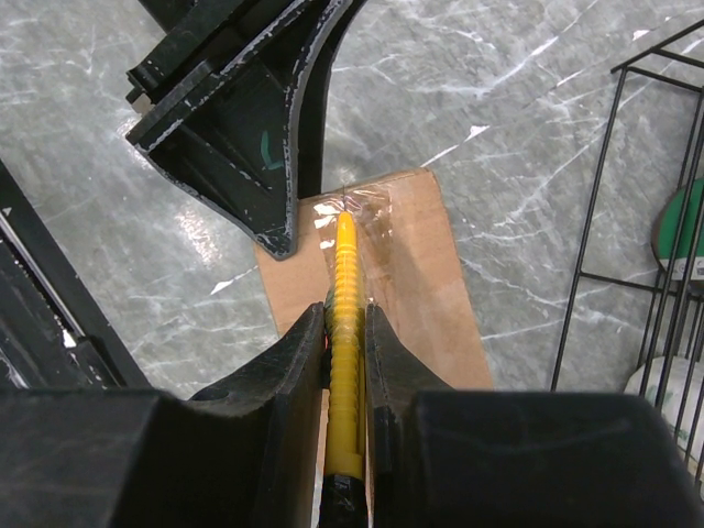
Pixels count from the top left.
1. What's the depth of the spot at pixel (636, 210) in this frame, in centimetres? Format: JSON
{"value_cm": 45.2}
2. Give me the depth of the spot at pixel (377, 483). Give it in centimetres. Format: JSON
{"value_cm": 6.1}
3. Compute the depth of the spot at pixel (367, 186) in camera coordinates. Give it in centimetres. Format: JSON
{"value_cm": 22.0}
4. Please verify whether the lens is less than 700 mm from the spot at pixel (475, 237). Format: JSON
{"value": true}
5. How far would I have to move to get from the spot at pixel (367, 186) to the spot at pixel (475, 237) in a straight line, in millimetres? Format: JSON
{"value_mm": 253}
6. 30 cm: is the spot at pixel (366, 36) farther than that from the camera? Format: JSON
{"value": true}
